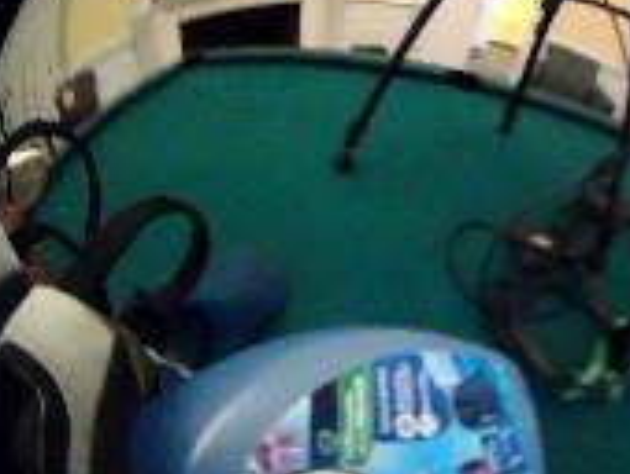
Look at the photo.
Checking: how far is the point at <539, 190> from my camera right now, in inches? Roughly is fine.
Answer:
~17 in.
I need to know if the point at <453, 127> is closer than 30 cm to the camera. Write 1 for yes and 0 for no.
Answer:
0
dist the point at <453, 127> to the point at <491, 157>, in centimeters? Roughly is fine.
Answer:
~13 cm.
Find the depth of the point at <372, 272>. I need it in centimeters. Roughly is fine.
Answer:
~36 cm.
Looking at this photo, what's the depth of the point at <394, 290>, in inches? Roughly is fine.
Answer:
~13 in.
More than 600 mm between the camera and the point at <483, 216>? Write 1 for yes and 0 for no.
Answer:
0
